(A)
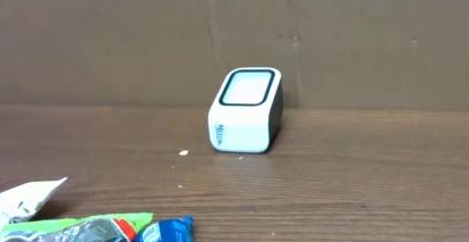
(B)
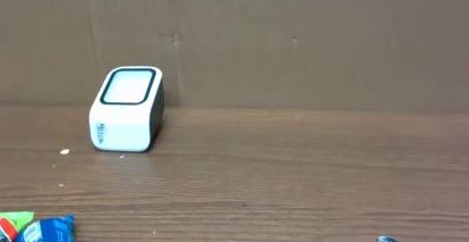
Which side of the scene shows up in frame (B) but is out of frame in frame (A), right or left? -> Right
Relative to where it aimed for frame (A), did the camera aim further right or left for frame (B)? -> Right
